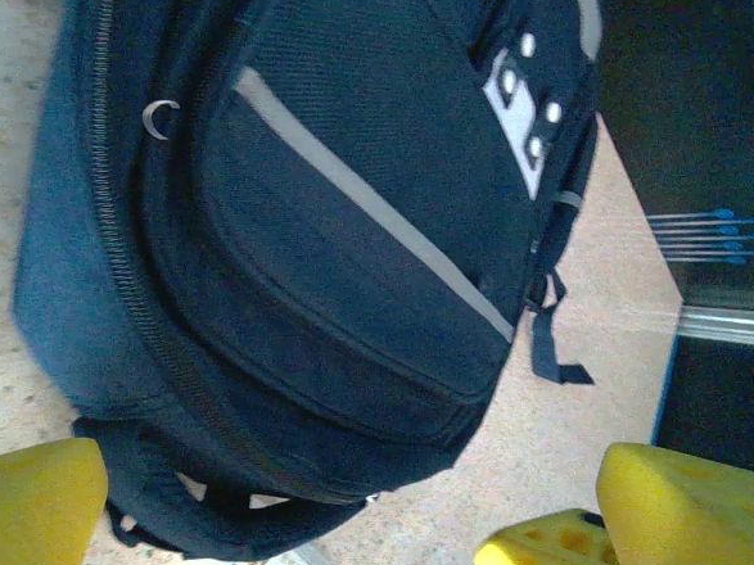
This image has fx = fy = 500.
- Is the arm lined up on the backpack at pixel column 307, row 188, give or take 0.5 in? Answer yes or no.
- no
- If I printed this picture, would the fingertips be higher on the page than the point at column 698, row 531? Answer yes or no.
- yes
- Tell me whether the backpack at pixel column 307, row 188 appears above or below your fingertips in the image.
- above
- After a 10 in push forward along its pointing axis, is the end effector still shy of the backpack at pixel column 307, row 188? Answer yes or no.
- no
